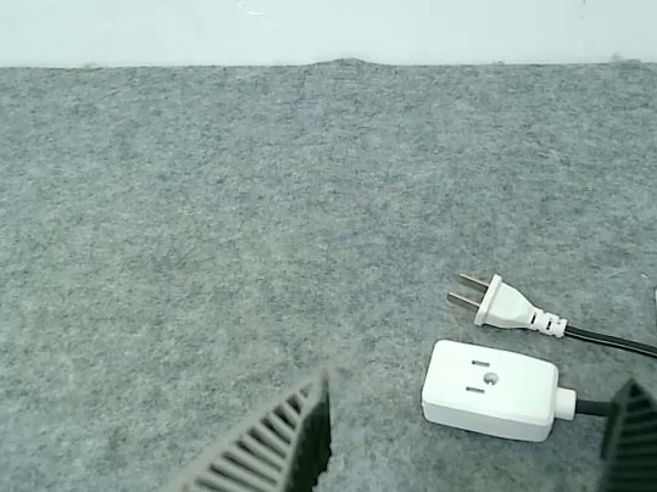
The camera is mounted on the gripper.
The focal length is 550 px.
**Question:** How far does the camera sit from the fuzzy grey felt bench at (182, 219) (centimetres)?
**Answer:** 30.8 centimetres

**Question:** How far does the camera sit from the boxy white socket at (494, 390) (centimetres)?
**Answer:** 21.4 centimetres

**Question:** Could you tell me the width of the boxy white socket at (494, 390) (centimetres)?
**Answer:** 3.4 centimetres

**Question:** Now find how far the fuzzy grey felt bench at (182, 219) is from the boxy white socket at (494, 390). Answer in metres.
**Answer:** 0.198 metres

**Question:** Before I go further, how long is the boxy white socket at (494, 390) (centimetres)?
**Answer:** 5.8 centimetres

